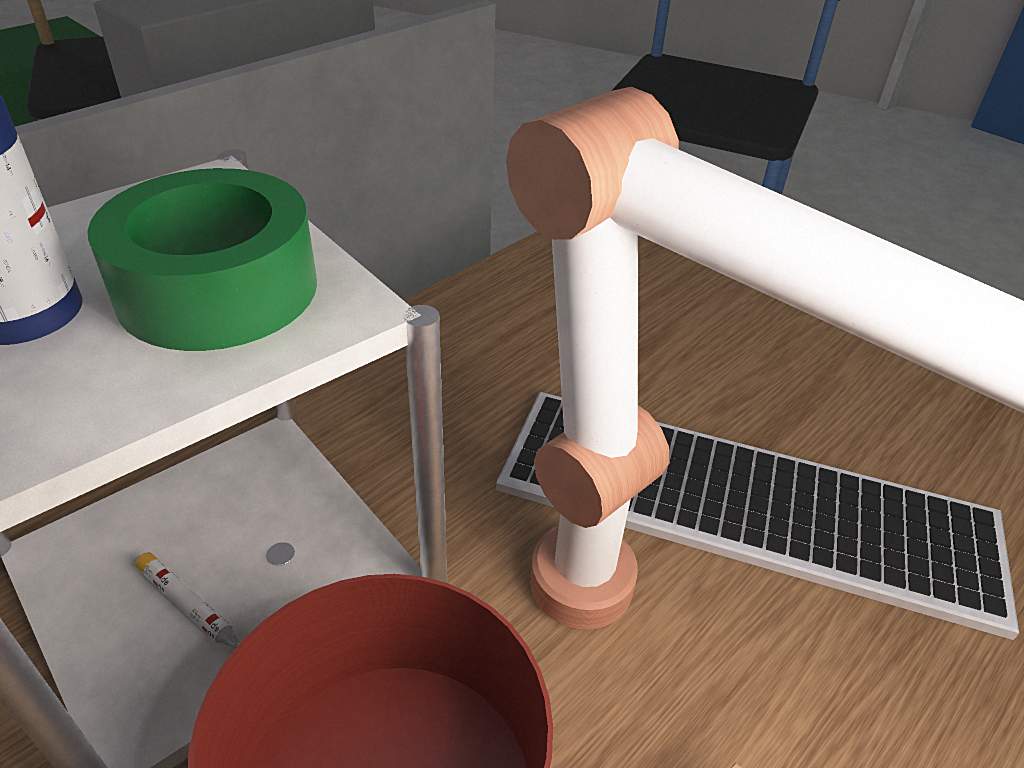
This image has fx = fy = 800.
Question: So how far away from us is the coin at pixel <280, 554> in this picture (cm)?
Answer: ~64.4 cm.

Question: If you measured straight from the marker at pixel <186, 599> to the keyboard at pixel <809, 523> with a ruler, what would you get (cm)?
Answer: ~51.1 cm.

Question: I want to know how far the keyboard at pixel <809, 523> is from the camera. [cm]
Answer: ~68.9 cm.

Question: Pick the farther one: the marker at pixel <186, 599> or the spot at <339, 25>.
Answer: The spot at <339, 25>.

